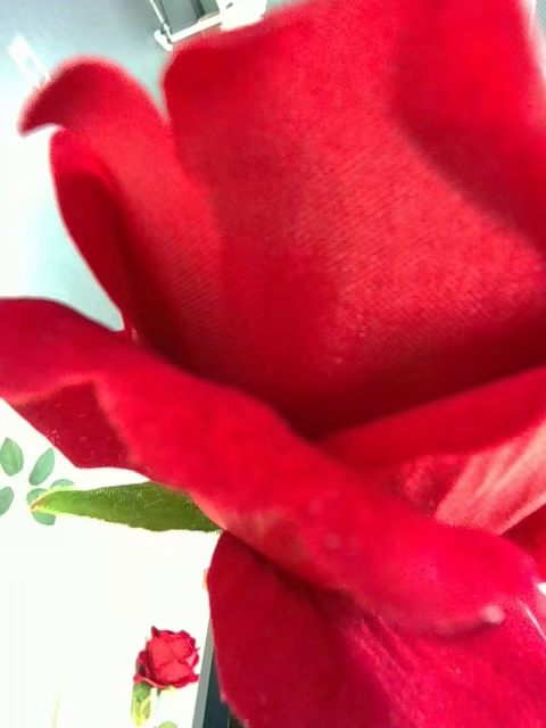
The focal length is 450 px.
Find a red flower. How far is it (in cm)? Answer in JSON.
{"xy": [167, 658], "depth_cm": 58.1}
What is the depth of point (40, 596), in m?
0.486
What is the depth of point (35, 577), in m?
0.485
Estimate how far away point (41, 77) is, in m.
1.935
